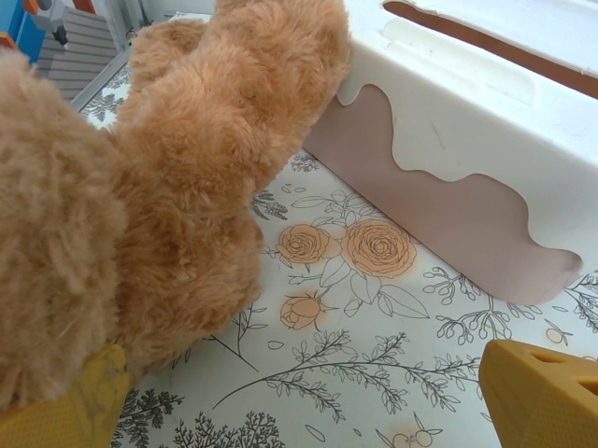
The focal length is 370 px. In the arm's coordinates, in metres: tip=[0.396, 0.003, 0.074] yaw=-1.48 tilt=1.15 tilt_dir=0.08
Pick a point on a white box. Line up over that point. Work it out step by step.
White box: at (467, 140)
Spot straight below the gripper: (299, 422)
Offset right in the picture ≈ 0.064 m
Offset up in the picture ≈ 0.081 m
Picture right, in the arm's axes = (cos(yaw), sin(yaw)) = (cos(-1.48), sin(-1.48)) = (0.091, -0.996)
Picture up, in the arm's axes = (-sin(yaw), cos(yaw)) = (0.996, 0.091)
Move = offset right × picture right + offset up × picture up = 0.064 × (0.091, -0.996) + 0.081 × (0.996, 0.091) = (0.086, -0.056) m
New position = tip + move = (0.396, 0.003) + (0.086, -0.056) = (0.482, -0.053) m
Distance to move = √(0.086² + (-0.056)²) = 0.103 m
Lined up already (within 0.02 m)? 0.103 ≥ 0.02, so no
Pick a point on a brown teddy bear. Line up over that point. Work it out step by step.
Brown teddy bear: at (141, 187)
Spot straight below the gripper: (299, 422)
Offset right in the picture ≈ -0.046 m
Offset up in the picture ≈ 0.042 m
Picture right, in the arm's axes = (cos(yaw), sin(yaw)) = (cos(-1.48), sin(-1.48)) = (0.091, -0.996)
Picture up, in the arm's axes = (-sin(yaw), cos(yaw)) = (0.996, 0.091)
Move = offset right × picture right + offset up × picture up = -0.046 × (0.091, -0.996) + 0.042 × (0.996, 0.091) = (0.038, 0.050) m
New position = tip + move = (0.396, 0.003) + (0.038, 0.050) = (0.434, 0.053) m
Distance to move = √(0.038² + 0.050²) = 0.063 m
Lined up already (within 0.02 m)? 0.063 ≥ 0.02, so no
